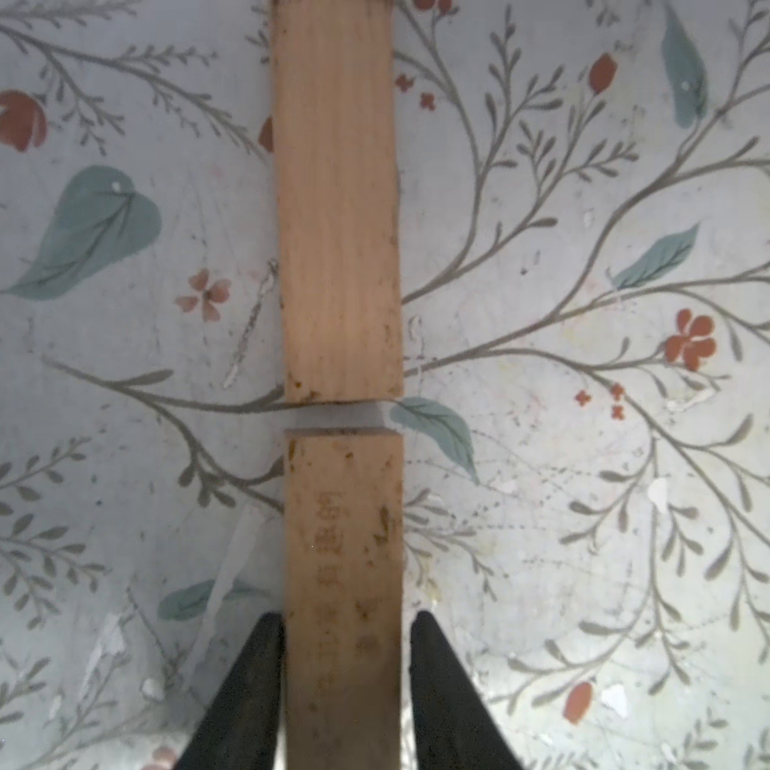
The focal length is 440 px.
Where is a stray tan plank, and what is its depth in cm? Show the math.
Position in the image: (327, 639)
Endpoints: (286, 604), (401, 604)
Size in the image = 401 − 286 = 115 px
Actual size ≈ 2.2 cm
Depth = focal length × actual size ÷ size in the image = 440 × 2.2 ÷ 115 = 8.4 cm
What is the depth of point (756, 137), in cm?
11.5
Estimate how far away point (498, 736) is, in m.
0.06
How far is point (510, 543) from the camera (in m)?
0.11
